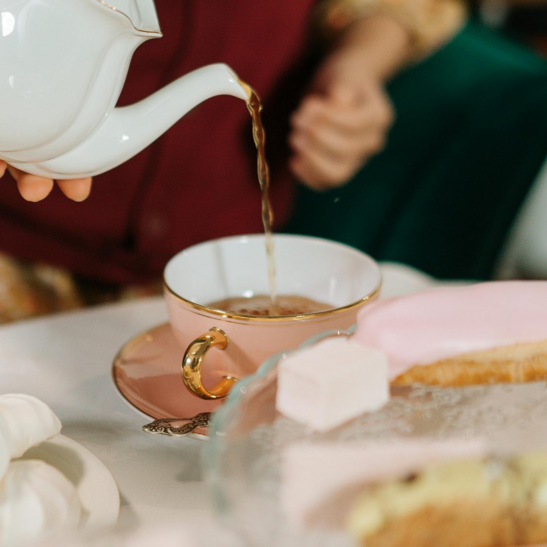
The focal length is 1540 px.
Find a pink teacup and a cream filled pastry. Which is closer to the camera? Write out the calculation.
Pink teacup: pixel (250, 279), depth ≈ 71.9 cm
Cream filled pastry: pixel (537, 326), depth ≈ 56.9 cm
Comparison: 56.9 < 71.9
Answer: cream filled pastry
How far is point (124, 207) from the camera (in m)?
1.014
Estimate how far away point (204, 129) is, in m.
1.037
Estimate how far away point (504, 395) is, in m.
0.560
